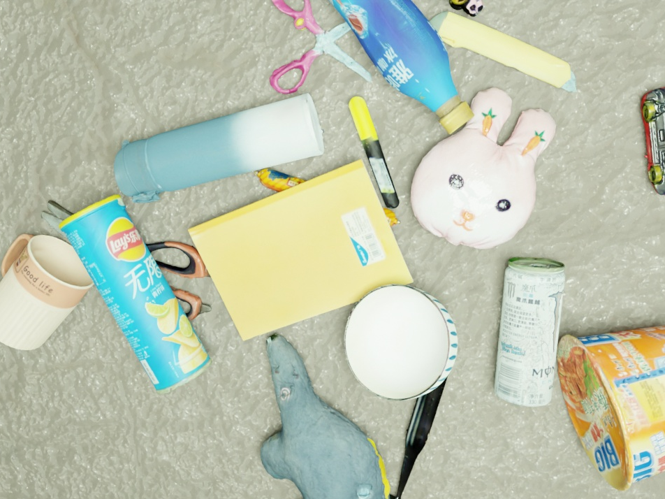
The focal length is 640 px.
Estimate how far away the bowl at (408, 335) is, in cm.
66.9
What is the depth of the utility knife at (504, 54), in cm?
63.2
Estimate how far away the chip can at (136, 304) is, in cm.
69.5
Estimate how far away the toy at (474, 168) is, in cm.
64.2
